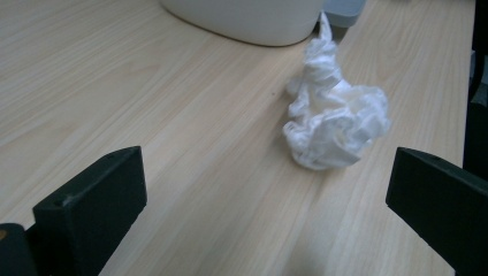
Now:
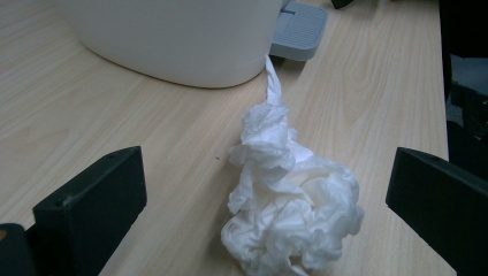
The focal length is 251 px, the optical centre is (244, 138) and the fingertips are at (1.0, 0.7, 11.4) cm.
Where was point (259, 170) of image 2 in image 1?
[314, 85]
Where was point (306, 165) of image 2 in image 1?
[348, 89]
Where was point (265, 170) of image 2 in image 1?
[319, 84]
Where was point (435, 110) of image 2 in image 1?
[459, 78]
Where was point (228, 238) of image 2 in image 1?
[288, 132]
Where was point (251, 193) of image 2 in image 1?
[307, 101]
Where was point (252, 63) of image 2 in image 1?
[304, 25]
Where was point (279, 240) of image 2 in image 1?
[329, 123]
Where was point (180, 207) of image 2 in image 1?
[245, 122]
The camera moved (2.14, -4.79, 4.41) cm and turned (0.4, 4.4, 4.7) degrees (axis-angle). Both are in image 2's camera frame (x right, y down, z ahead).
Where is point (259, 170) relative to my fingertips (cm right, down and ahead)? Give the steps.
Same point in image 1: (314, 85)
Lens distortion: small
Without the rotation = (314, 85) rotated by (-0.4, -4.4, -4.7) degrees = (289, 83)
Shift in y = 83 - 170 = -87 px
Pixels from centre = 83 - 138 = -55 px
Depth = (focal length · move down - pixels from centre · move ahead) / shift = (251 · (-4.79) - (-55) · 4.41) / (-87) = (-1202.29 - (-242.55)) / (-87) = -959.74 / (-87) = 11.0 cm
Right of the camera = (x - centre x) · depth / focal length = (259 - 244) · 11.0 / 251 = 0.7 cm
Down from the camera = (y - centre y) · depth / focal length = (170 - 138) · 11.0 / 251 = 1.4 cm
Offset = (right, down, depth) - fingertips = (0.7, 1.4, 11.0) - (1.0, 0.7, 11.4) = (-0.3, 0.7, -0.4) cm
Is that point where the fingertips would close? yes
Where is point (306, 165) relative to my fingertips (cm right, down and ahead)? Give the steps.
Same point in image 1: (348, 89)
Lens distortion: small
Without the rotation = (348, 89) rotated by (-0.4, -4.4, -4.7) degrees = (322, 85)
Shift in y = 85 - 165 = -80 px
Pixels from centre = 85 - 138 = -53 px
Depth = (focal length · move down - pixels from centre · move ahead) / shift = (251 · (-4.79) - (-53) · 4.41) / (-80) = (-1202.29 - (-233.73)) / (-80) = -968.56 / (-80) = 12.1 cm
Right of the camera = (x - centre x) · depth / focal length = (306 - 244) · 12.1 / 251 = 3.0 cm
Down from the camera = (y - centre y) · depth / focal length = (165 - 138) · 12.1 / 251 = 1.3 cm
Offset = (right, down, depth) - fingertips = (3.0, 1.3, 12.1) - (1.0, 0.7, 11.4) = (2.0, 0.6, 0.7) cm
Is that point where the fingertips would close? maybe
